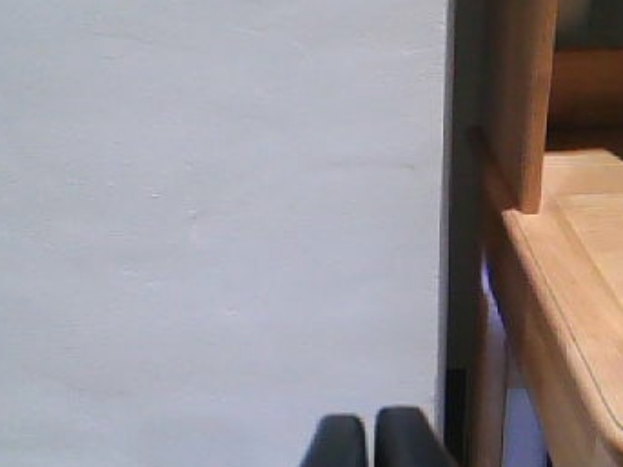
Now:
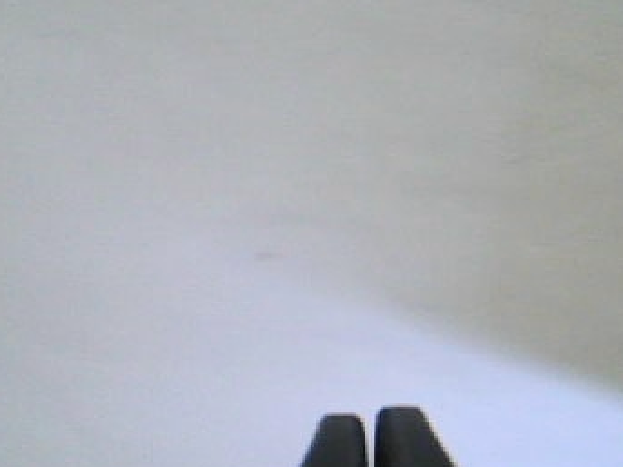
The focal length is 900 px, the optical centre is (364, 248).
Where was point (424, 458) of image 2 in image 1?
on the gripper
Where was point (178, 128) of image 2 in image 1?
out of view
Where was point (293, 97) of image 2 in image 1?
out of view
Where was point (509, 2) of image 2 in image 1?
[159, 35]
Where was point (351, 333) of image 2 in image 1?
[32, 431]
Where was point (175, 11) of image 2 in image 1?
out of view
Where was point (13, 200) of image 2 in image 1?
out of view
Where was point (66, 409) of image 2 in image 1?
out of view
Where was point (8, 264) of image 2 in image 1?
out of view
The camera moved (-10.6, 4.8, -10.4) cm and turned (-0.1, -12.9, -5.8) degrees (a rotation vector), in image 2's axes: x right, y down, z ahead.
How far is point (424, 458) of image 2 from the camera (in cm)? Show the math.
Match in image 1: it moves with the camera, so can't triangulate
Depth by eye ≈ 10.4 cm
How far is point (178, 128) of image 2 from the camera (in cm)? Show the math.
Match in image 1: out of view, so can't triangulate
Depth by eye ≈ 88.0 cm
